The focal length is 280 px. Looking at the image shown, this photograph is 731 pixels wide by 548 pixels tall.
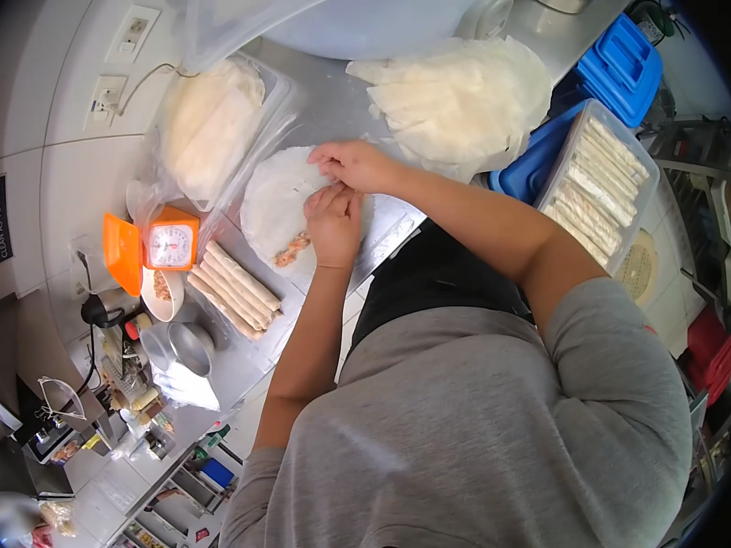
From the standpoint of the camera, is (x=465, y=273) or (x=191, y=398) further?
(x=191, y=398)

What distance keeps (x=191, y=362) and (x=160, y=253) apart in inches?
12.46

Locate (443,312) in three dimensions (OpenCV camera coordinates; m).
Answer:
(0.087, 0.043, 0.304)

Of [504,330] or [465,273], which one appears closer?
[504,330]

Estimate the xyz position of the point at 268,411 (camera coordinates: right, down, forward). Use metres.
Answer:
(-0.124, 0.181, 0.320)

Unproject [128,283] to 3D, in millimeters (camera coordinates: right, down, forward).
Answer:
(-500, 16, 437)

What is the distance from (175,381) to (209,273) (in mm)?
541

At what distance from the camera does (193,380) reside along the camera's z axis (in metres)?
0.745

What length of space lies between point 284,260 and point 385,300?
20.0 cm

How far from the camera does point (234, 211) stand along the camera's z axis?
0.503 meters

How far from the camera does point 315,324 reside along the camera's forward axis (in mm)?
362

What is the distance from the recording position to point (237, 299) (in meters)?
0.547

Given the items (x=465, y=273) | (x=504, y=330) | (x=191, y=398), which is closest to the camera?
(x=504, y=330)

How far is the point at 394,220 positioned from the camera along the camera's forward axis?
16.79 inches

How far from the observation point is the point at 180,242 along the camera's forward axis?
1.678 feet

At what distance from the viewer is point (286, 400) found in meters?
0.331

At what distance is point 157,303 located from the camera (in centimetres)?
60.4

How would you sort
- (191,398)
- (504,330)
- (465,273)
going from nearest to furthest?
(504,330)
(465,273)
(191,398)

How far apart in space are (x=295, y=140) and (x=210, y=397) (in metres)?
0.820

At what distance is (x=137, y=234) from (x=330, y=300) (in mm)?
417

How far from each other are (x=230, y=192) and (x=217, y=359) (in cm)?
47.5

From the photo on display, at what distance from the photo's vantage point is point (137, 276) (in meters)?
0.431
